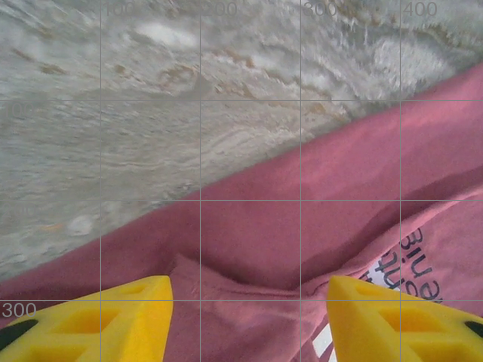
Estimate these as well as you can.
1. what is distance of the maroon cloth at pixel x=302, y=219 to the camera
~18 cm.
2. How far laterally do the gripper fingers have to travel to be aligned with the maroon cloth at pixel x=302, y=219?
3 cm right.
